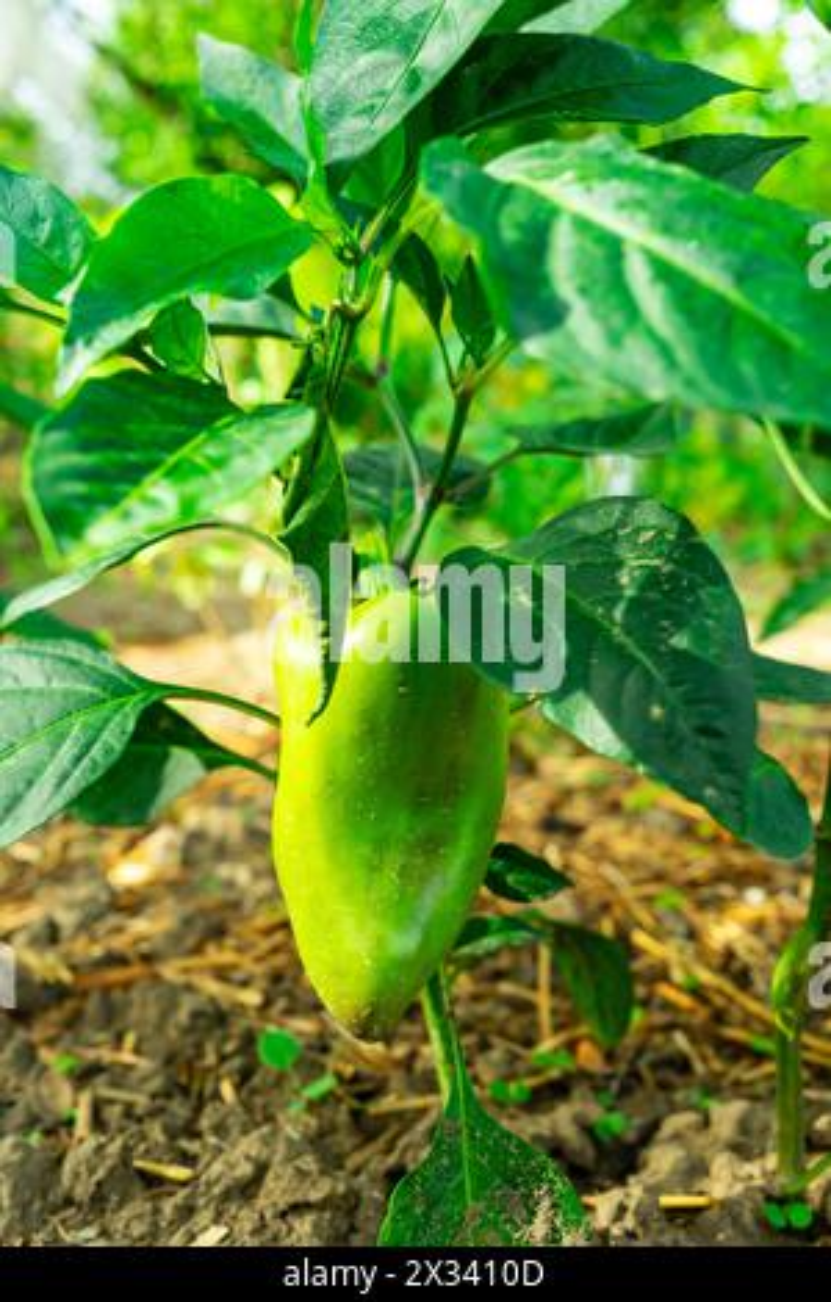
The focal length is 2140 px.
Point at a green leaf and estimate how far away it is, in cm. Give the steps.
Pixel: (644, 649)
Edge pixels: (566, 513), (763, 846)
Span in pixels = sqrt((763 - 566)^2 + (846 - 513)^2) = 387 px
Real span: about 9.0 cm
Distance from the camera = focal length * real span / span in pixels = 2140 * 9.0 / 387 = 49.8 cm
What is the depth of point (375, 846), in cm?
52.7
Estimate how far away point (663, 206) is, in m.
0.434
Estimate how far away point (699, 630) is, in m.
0.496
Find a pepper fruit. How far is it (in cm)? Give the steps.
Pixel: (386, 807)
Edge pixels: (364, 1034), (403, 591)
Span in pixels = sqrt((403 - 364)^2 + (1034 - 591)^2) = 445 px
Real span: about 11.0 cm
Distance from the camera = focal length * real span / span in pixels = 2140 * 11.0 / 445 = 52.9 cm
